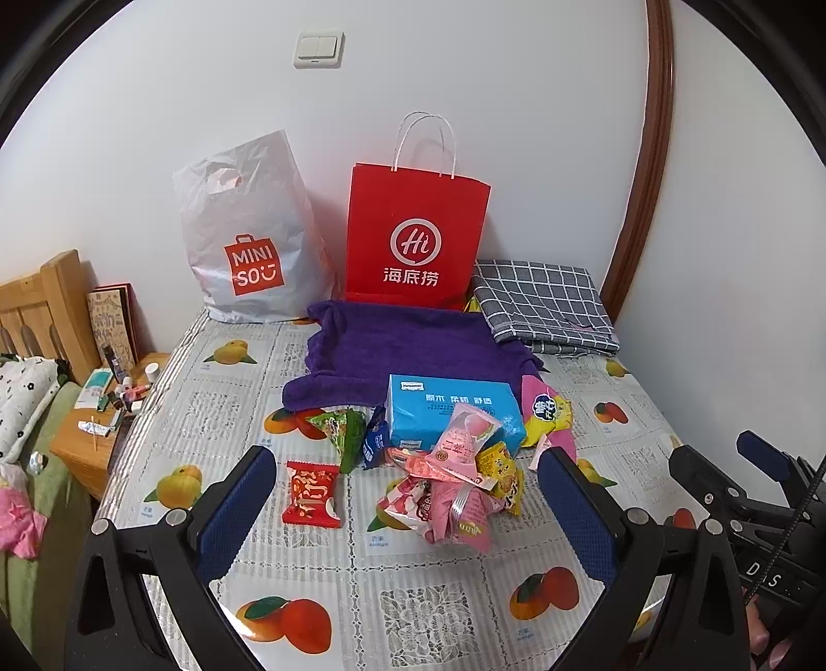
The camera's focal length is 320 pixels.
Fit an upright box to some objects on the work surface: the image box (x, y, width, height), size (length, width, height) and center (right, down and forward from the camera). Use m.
1. red snack packet: [282, 461, 59, 67], [0.066, 0.057, 0.021], [-0.099, 0.155, 0.274] m
2. green snack packet: [307, 408, 59, 66], [0.069, 0.040, 0.060], [-0.079, 0.102, 0.325] m
3. blue snack packet: [362, 406, 27, 63], [0.057, 0.026, 0.045], [-0.043, 0.113, 0.332] m

